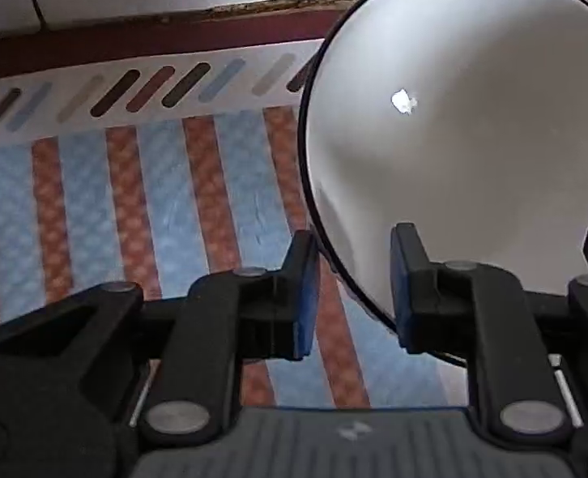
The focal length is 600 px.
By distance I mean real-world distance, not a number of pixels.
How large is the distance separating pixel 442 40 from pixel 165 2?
0.150 metres

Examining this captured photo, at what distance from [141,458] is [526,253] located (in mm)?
127

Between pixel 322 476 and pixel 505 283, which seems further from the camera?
pixel 505 283

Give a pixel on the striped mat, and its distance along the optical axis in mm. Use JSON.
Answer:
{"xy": [183, 202], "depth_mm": 238}

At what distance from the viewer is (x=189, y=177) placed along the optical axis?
24.1cm

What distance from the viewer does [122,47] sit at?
0.821 feet

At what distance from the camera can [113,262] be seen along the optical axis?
0.229m

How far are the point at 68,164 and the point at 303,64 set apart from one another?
11.1cm

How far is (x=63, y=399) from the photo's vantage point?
0.070 metres

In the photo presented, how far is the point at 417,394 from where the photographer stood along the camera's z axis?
23.0 centimetres

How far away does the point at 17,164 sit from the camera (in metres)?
0.233

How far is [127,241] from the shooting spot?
232 millimetres

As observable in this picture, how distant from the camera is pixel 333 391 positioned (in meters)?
0.227

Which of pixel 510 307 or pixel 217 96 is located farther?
pixel 217 96

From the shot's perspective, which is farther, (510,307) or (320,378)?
(320,378)

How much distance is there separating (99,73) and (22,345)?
7.43 inches

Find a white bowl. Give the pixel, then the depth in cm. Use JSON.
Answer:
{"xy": [491, 121], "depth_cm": 16.0}

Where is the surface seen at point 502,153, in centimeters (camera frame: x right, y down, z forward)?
(5.8, -2.3, 16.1)

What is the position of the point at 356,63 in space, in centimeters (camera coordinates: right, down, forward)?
(1.7, -4.6, 15.5)
